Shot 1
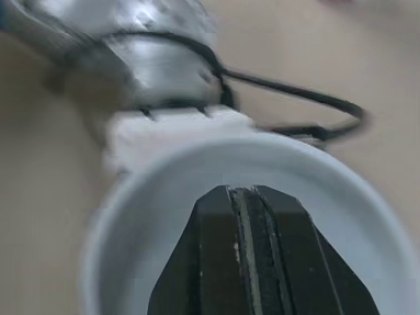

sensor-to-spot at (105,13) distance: 0.215 m.
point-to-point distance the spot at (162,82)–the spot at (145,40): 0.023 m.
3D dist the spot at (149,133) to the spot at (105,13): 0.079 m.
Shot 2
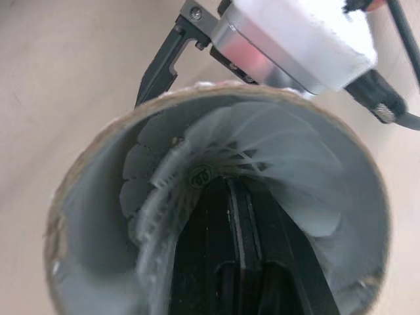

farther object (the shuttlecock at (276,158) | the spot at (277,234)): The shuttlecock at (276,158).
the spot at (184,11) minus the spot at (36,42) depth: -0.032 m.
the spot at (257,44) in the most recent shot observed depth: 0.074 m.
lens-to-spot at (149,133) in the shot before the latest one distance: 0.176 m.
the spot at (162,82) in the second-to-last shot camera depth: 0.210 m.
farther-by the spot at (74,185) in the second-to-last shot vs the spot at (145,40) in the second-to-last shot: 0.038 m.
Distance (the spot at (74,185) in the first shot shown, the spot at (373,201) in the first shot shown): 0.189 m.
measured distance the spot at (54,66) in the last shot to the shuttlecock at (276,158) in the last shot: 0.159 m.
